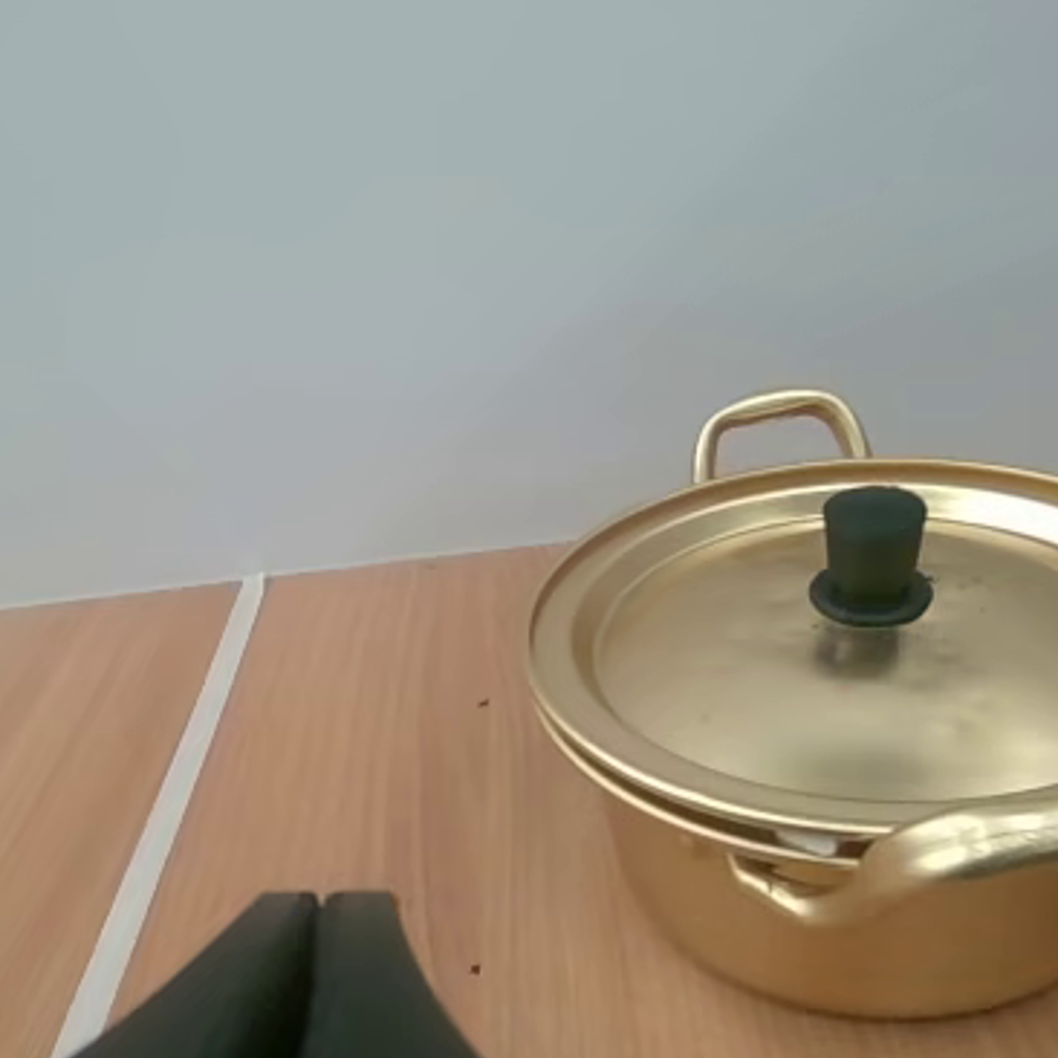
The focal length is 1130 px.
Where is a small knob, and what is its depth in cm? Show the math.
Pixel: (874, 547)
Edges: (871, 487), (871, 628)
Size in the image = 628 − 487 = 141 px
Physical size ≈ 3.3 cm
Distance = focal length × physical size / size in the image = 1130 × 3.3 / 141 = 26.4 cm
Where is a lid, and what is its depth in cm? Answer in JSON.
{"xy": [1030, 663], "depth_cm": 24.6}
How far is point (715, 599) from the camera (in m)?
0.291
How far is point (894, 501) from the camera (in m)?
0.259
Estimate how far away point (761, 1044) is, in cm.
26.1
